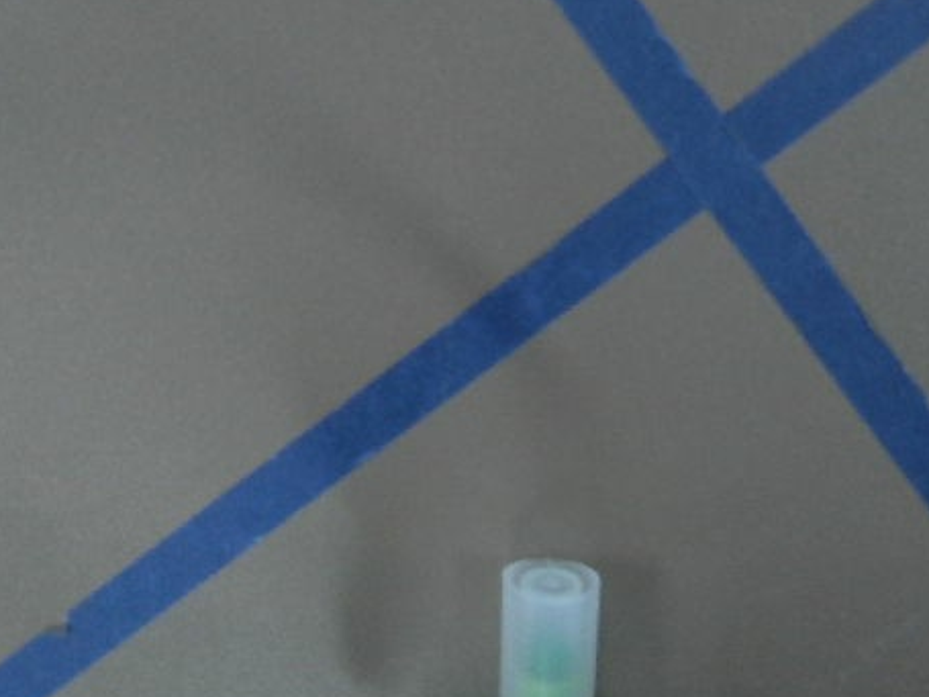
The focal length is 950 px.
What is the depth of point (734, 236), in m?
0.148
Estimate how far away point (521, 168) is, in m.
0.147
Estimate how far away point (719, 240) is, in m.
0.148
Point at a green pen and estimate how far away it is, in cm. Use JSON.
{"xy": [552, 595], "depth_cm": 14.7}
